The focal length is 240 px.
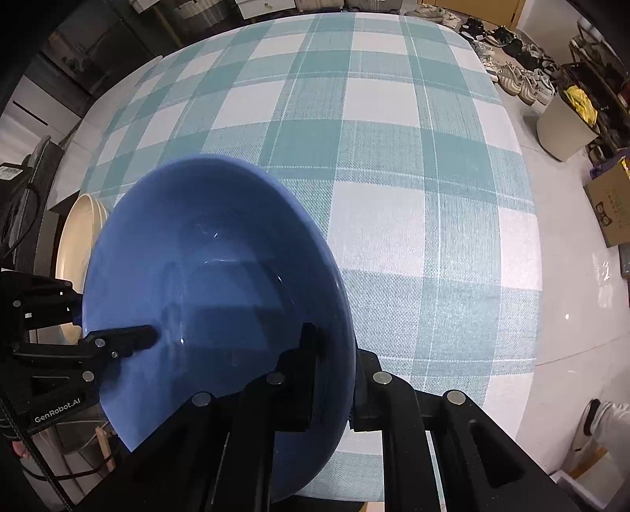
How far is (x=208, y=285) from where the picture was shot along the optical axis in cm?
15.7

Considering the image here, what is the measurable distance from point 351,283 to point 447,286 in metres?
0.075

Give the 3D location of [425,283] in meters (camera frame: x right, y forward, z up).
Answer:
(0.076, 0.174, -0.008)

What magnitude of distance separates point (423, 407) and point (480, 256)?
6.01 inches

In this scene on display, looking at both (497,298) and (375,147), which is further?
(375,147)

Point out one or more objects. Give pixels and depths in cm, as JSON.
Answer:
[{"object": "bowl", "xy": [205, 284], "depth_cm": 15.7}]

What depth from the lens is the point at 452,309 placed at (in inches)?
6.63

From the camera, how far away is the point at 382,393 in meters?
0.070

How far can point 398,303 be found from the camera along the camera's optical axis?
0.571 feet

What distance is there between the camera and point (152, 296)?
5.62 inches

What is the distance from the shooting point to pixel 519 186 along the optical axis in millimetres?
173

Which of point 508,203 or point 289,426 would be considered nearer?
point 289,426

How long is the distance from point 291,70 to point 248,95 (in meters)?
0.064

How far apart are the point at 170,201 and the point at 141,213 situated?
0.85 inches

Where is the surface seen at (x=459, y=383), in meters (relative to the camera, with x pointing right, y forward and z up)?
(0.108, 0.159, -0.089)

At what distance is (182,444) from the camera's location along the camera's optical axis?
4.8 cm

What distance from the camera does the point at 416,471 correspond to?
3.8cm
